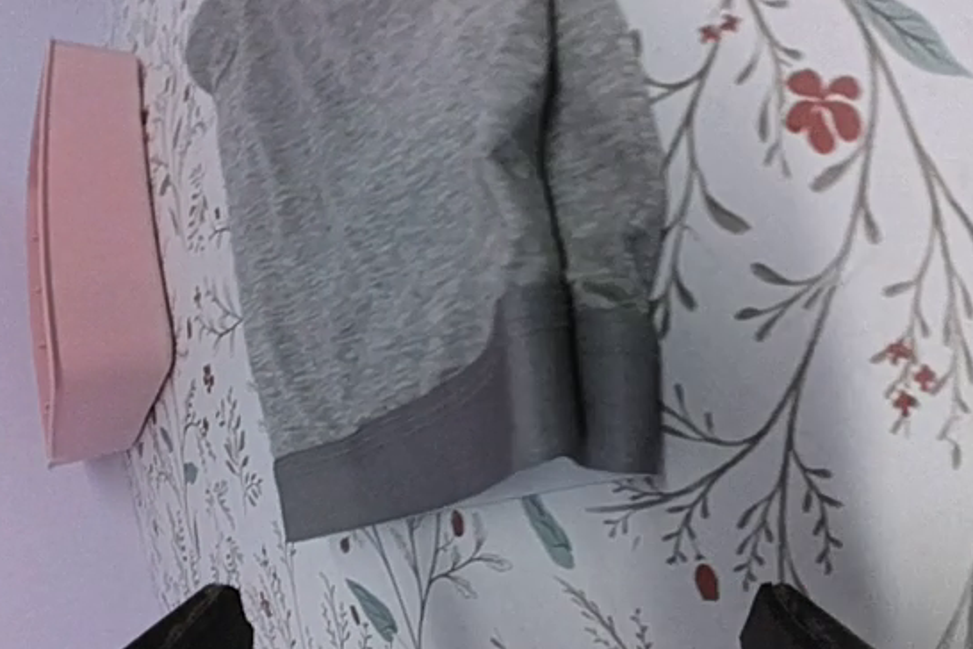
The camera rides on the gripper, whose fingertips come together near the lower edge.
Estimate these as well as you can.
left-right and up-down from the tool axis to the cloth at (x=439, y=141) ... Left 2 cm, up 6 cm
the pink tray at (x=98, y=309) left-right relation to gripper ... Left
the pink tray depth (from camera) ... 31 cm
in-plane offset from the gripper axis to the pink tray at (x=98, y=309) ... Left 24 cm, down 4 cm
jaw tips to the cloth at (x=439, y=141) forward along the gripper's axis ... 9 cm
